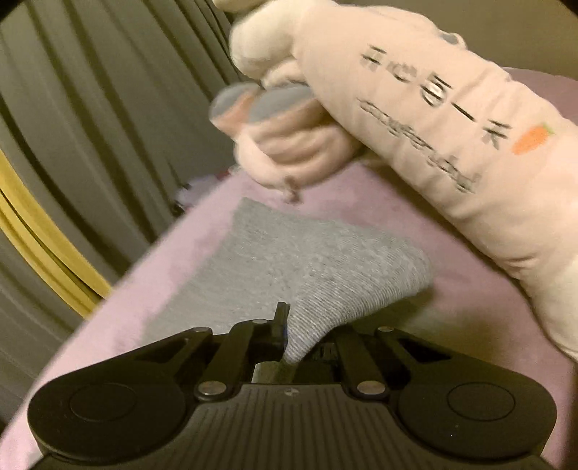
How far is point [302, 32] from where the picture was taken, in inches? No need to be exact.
9 in.

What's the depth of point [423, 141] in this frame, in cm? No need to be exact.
17 cm.

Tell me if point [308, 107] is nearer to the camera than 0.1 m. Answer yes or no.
No.

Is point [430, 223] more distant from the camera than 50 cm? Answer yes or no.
No.

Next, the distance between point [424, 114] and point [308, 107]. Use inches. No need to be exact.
7 in.

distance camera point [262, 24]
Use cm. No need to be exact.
24 cm.

